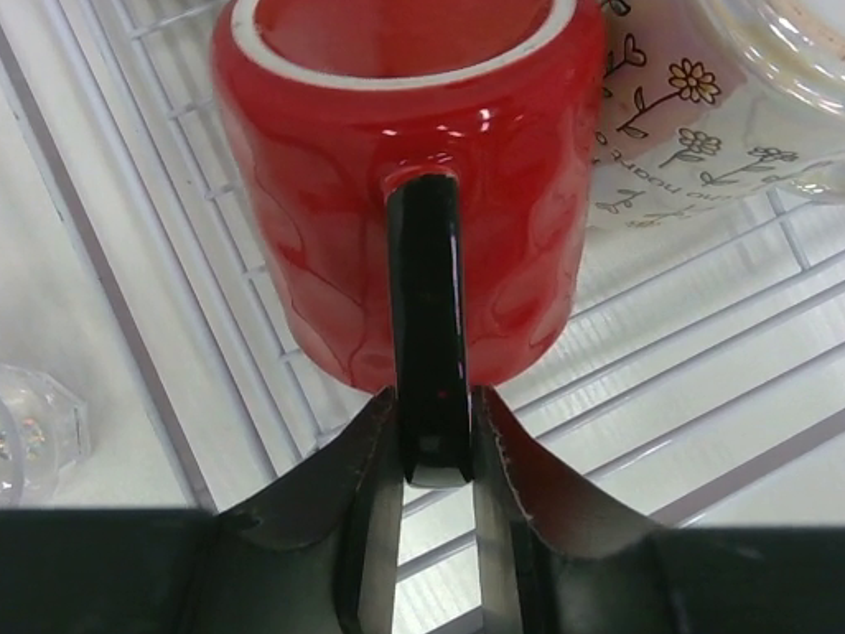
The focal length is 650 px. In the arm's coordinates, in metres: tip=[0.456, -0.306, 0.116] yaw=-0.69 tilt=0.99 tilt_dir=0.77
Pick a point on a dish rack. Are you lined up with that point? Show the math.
Dish rack: at (746, 340)
Going straight down, the gripper lands at: (435, 403)
Gap right in the image ≈ 0.139 m
Gap up in the image ≈ 0.023 m
Image right, in the arm's axes = (cos(yaw), sin(yaw)) = (cos(-0.69), sin(-0.69)) = (0.771, -0.637)
Image up, in the arm's axes = (-sin(yaw), cos(yaw)) = (0.637, 0.771)
Move = gap right × image right + gap up × image up = 0.139 × (0.771, -0.637) + 0.023 × (0.637, 0.771) = (0.122, -0.071) m
Goal = tip + move = (0.456, -0.306) + (0.122, -0.071) = (0.578, -0.377) m
Length of the move = √(0.122² + (-0.071)²) = 0.141 m
Lined up (within 0.02 m)? 0.141 ≥ 0.02, so no
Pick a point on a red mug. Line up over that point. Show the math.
Red mug: at (392, 60)
Going straight down, the gripper lands at: (435, 403)
Gap right in the image ≈ -0.012 m
Gap up in the image ≈ 0.068 m
Image right, in the arm's axes = (cos(yaw), sin(yaw)) = (cos(-0.69), sin(-0.69)) = (0.771, -0.637)
Image up, in the arm's axes = (-sin(yaw), cos(yaw)) = (0.637, 0.771)
Move = gap right × image right + gap up × image up = -0.012 × (0.771, -0.637) + 0.068 × (0.637, 0.771) = (0.034, 0.060) m
Goal = tip + move = (0.456, -0.306) + (0.034, 0.060) = (0.490, -0.246) m
Length of the move = √(0.034² + 0.060²) = 0.069 m
Lined up before the move (within 0.02 m)? 0.069 ≥ 0.02, so no
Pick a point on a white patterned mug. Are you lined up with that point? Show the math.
White patterned mug: at (779, 51)
Going straight down, the gripper lands at: (435, 403)
Gap right in the image ≈ 0.054 m
Gap up in the image ≈ 0.062 m
Image right, in the arm's axes = (cos(yaw), sin(yaw)) = (cos(-0.69), sin(-0.69)) = (0.771, -0.637)
Image up, in the arm's axes = (-sin(yaw), cos(yaw)) = (0.637, 0.771)
Move = gap right × image right + gap up × image up = 0.054 × (0.771, -0.637) + 0.062 × (0.637, 0.771) = (0.081, 0.013) m
Goal = tip + move = (0.456, -0.306) + (0.081, 0.013) = (0.537, -0.293) m
Length of the move = √(0.081² + 0.013²) = 0.082 m
Lined up (within 0.02 m)? 0.082 ≥ 0.02, so no
